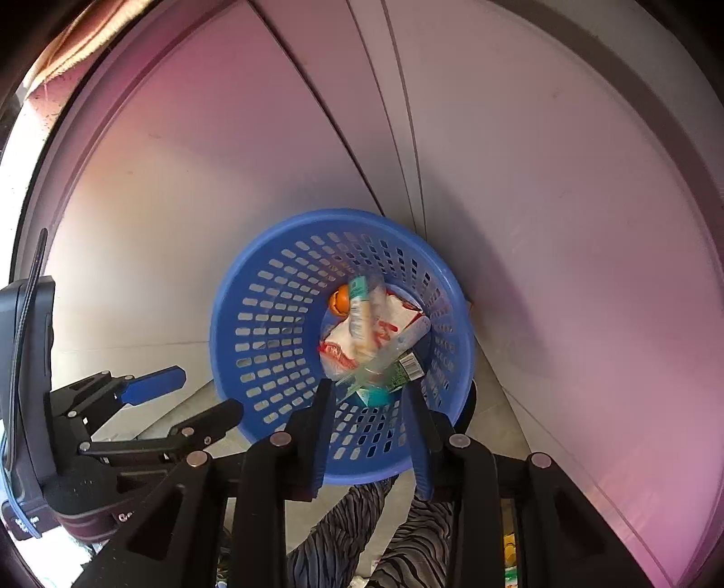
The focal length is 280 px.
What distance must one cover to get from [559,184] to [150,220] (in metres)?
0.28

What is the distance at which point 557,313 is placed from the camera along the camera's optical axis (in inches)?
5.82

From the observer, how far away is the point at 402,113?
189mm

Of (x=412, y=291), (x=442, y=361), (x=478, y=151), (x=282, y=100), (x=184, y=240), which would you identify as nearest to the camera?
(x=478, y=151)

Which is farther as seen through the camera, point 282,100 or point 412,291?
point 412,291

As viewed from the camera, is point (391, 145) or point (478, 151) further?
point (391, 145)

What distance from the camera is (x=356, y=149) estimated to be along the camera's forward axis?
0.826ft

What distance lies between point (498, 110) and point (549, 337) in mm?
164

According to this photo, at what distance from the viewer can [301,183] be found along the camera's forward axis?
26.4 cm

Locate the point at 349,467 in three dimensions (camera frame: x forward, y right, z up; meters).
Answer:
(0.239, -0.014, -0.147)

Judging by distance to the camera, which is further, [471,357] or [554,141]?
[471,357]

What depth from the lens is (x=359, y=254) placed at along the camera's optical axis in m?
0.33

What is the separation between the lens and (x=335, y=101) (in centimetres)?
17.8

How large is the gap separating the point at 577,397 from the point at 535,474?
163 millimetres

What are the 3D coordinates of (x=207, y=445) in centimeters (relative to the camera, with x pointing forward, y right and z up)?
(10.3, -7.2, -6.0)

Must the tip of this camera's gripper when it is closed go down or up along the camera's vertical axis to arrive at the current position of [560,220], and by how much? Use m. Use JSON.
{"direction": "up", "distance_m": 0.078}

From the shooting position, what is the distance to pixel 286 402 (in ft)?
1.08

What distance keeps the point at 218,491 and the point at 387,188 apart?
0.38 metres

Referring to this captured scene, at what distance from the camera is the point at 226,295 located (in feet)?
0.83

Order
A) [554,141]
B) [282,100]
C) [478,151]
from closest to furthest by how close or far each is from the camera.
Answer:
[554,141]
[478,151]
[282,100]

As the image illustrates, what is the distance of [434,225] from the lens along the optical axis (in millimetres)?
361

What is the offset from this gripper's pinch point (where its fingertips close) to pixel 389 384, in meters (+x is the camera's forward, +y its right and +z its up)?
(0.248, 0.033, -0.061)

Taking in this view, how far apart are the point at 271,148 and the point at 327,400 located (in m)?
0.21

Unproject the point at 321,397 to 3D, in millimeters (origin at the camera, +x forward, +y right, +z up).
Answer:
(105, -17, -32)

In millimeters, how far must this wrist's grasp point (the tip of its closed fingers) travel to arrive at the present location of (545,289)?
127

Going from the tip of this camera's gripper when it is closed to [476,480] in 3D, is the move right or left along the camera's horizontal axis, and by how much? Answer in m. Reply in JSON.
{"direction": "right", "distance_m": 0.027}

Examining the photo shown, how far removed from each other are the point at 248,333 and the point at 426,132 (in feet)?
0.90
